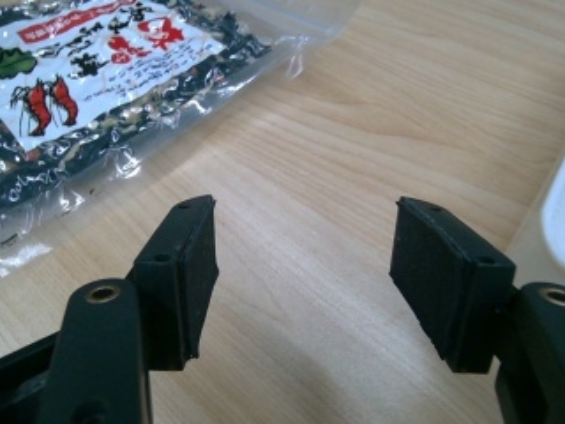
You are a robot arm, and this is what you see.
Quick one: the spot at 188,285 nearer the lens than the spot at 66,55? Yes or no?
yes
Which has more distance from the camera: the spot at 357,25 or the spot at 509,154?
spot at 357,25
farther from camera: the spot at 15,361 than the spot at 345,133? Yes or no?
no
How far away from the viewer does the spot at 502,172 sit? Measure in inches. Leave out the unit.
7.8
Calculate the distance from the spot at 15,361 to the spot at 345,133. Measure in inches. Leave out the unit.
7.0
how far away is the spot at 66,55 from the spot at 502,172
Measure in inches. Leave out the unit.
9.5
